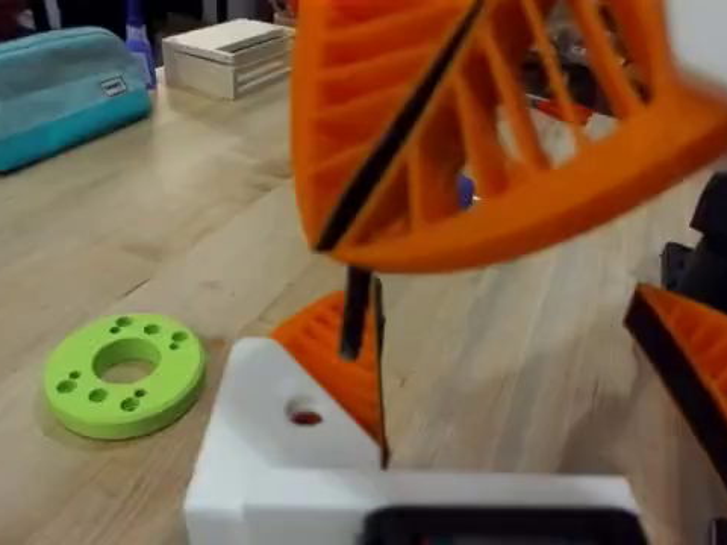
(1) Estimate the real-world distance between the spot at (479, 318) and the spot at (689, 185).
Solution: Just about 45.3 centimeters.
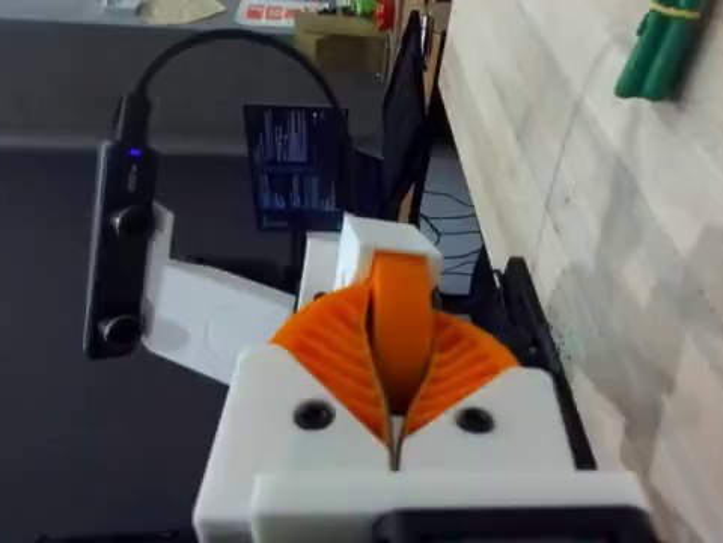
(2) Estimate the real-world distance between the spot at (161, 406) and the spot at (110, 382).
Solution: Just about 24.4 centimeters.
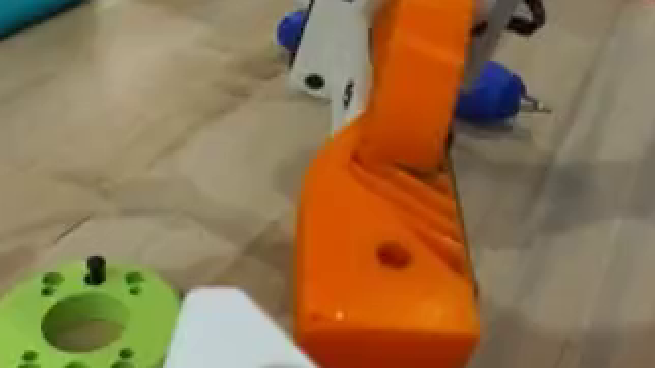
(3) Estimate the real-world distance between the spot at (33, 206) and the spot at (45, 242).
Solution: Just about 3.6 centimeters.
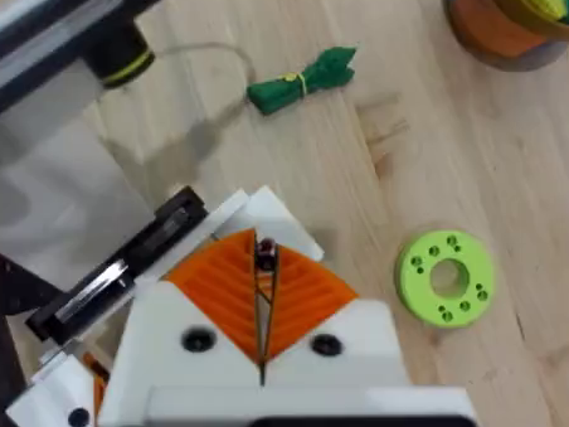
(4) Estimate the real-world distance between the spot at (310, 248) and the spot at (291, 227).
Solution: Just about 1.6 centimeters.
